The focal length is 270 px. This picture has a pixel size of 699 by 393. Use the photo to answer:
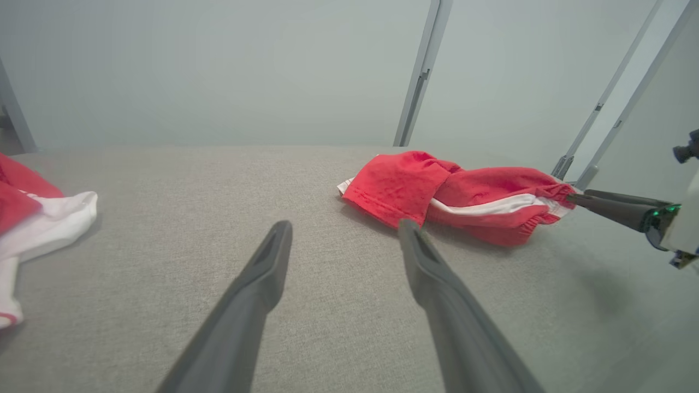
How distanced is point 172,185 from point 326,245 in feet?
0.632

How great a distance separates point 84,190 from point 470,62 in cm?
95.4

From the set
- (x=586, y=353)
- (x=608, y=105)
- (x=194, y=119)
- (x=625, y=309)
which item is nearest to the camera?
(x=586, y=353)

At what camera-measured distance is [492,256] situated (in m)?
0.294

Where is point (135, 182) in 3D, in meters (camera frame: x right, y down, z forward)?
(-0.241, -0.030, 0.295)

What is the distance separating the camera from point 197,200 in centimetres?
28.3

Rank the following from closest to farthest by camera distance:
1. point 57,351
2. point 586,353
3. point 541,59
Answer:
1. point 57,351
2. point 586,353
3. point 541,59

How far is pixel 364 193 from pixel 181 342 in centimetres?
20.4

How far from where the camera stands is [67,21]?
0.462m

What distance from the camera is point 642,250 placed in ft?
1.267

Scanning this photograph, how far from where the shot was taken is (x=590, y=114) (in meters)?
1.151

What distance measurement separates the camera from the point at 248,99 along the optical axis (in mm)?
661

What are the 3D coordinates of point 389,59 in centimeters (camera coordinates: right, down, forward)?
(10.8, -40.9, 73.2)

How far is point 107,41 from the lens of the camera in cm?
50.3

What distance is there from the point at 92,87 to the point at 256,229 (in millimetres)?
594

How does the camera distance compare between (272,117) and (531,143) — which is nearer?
(272,117)

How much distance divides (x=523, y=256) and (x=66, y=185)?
511 mm

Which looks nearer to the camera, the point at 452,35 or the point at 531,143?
the point at 452,35

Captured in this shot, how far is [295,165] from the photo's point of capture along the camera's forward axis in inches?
15.56

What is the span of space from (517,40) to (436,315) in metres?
1.065

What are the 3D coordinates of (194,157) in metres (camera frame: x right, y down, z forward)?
(-0.219, -0.072, 0.374)

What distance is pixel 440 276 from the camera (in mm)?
74

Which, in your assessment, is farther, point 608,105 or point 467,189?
point 608,105
